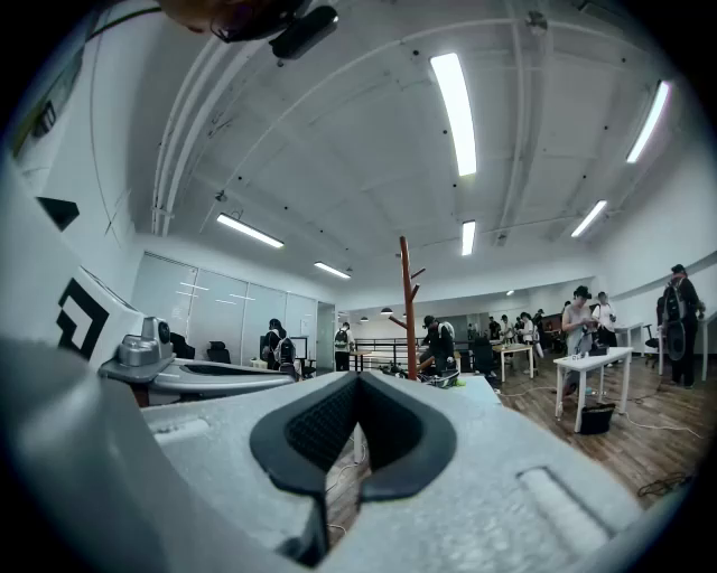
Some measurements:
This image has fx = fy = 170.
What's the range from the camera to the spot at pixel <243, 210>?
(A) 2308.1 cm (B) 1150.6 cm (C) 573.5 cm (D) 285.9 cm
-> D
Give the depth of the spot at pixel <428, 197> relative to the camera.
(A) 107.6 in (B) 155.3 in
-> A
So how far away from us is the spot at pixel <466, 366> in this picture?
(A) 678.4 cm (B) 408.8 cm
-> B
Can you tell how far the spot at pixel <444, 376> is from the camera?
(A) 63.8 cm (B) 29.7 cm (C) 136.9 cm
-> C
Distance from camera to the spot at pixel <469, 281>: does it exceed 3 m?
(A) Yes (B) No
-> A
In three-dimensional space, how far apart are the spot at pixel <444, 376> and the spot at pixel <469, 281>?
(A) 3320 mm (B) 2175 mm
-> A
